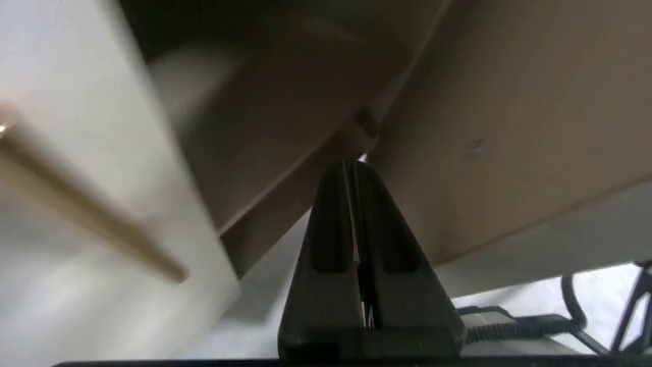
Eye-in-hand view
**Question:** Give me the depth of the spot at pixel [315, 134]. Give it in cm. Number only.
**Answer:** 43.7

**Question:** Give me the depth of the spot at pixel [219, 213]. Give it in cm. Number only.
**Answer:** 36.5

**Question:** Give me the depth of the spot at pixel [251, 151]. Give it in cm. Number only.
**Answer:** 40.0

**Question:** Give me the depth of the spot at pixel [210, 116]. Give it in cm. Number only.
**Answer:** 39.9

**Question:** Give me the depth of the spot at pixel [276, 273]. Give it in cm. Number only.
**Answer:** 72.4

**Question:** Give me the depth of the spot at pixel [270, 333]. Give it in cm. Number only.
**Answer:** 67.4

